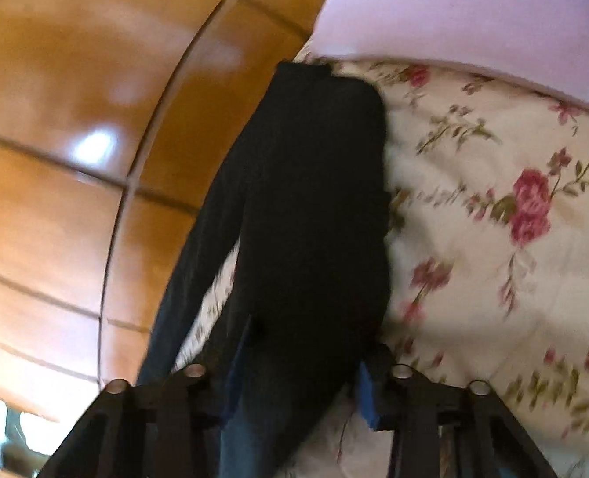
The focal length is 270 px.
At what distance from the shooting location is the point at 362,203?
0.395ft

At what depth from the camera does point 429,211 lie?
10.6 cm

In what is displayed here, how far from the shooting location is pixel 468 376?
0.227 ft

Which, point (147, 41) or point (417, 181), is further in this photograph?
point (147, 41)

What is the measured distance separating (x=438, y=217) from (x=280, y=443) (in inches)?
4.87

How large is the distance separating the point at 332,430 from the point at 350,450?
0.55 inches

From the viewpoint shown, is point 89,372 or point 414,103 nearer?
point 414,103

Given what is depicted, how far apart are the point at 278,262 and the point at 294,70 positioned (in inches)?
7.65

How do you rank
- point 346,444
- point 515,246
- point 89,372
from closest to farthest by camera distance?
point 515,246 < point 346,444 < point 89,372

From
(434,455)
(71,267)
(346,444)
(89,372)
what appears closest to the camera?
(434,455)

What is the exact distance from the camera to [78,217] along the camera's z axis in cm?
40.2

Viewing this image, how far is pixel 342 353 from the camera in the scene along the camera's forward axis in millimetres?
99

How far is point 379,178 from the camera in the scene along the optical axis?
128 millimetres

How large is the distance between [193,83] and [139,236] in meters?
0.304

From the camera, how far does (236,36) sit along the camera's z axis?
1.097 feet

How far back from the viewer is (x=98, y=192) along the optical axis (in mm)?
396

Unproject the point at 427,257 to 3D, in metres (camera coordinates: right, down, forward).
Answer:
(0.054, 0.007, 0.100)

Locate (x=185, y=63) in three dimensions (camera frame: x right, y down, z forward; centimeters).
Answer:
(-17.3, -28.0, 33.7)

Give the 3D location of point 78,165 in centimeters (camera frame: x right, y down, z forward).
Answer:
(-38.8, -13.5, 35.6)

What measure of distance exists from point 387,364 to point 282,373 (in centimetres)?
4.5

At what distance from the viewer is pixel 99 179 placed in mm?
386

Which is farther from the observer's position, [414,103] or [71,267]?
[71,267]
